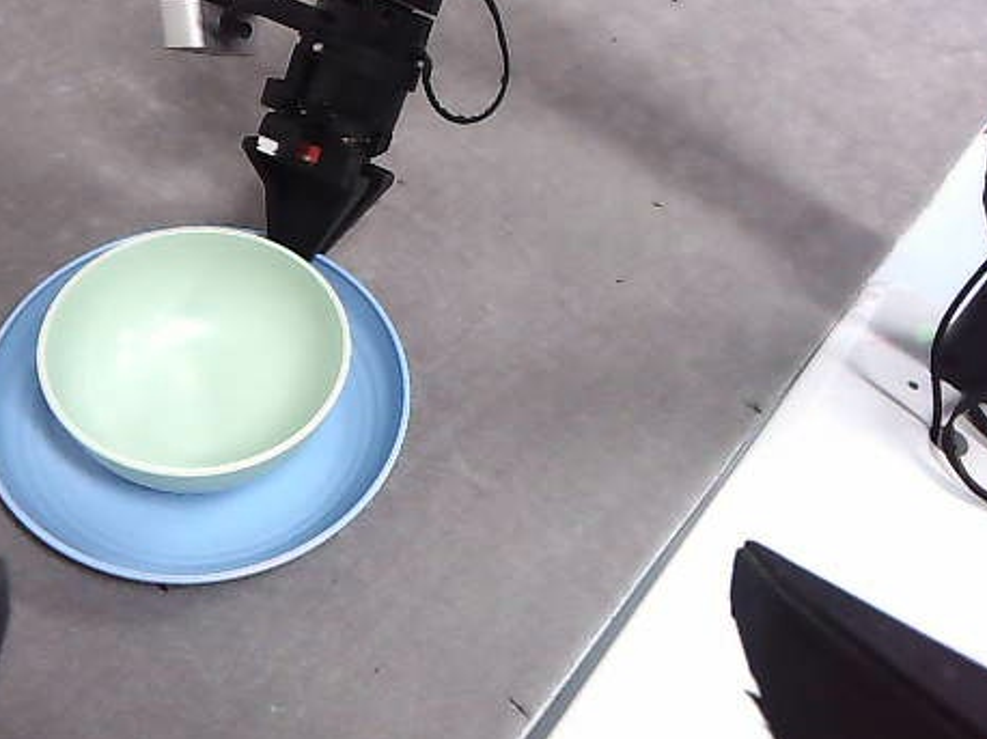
L/R of the pale green bowl at [197, 358] w.r.t. gripper: left
the blue plate at [365, 436] z-depth (centimeters): 47.7
sideways offset of the blue plate at [365, 436] from fingertips (centimeters): left 0.5
